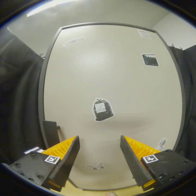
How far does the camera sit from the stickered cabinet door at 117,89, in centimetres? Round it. 16 centimetres
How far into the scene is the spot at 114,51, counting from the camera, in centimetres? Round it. 17 centimetres
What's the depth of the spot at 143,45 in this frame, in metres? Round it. 0.17 metres
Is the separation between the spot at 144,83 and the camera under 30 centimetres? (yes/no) Yes
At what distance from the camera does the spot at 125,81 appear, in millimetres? 162 millimetres
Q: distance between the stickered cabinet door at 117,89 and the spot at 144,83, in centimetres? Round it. 6 centimetres
